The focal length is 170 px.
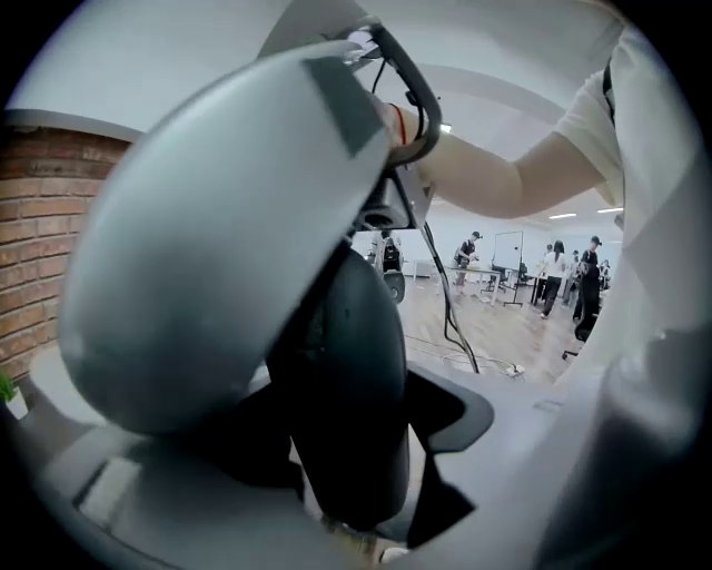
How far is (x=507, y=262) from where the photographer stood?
145.51 inches

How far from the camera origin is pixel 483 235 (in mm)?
3963

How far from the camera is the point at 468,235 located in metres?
4.10

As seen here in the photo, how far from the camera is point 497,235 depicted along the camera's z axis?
3806mm

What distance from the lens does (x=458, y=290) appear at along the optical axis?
4.42 metres

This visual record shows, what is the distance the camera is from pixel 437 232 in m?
4.36

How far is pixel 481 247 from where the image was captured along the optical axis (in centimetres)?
404.1
